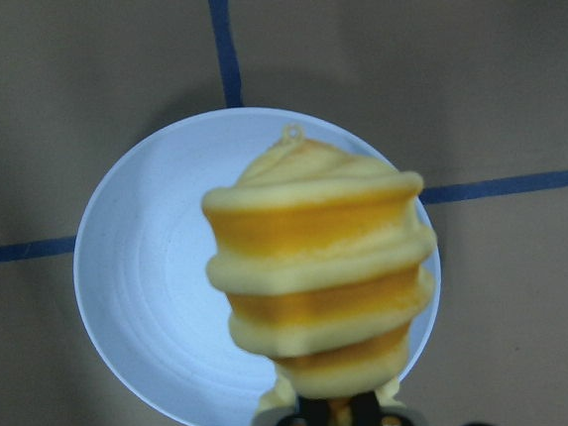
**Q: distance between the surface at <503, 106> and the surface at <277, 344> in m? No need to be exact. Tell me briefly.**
About 0.20 meters apart.

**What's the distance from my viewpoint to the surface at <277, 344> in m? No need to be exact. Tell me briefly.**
Estimated at 0.11 meters.

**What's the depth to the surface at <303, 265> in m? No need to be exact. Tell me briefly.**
Estimated at 0.10 meters.

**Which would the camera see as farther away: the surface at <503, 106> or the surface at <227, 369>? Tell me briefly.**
The surface at <227, 369>.

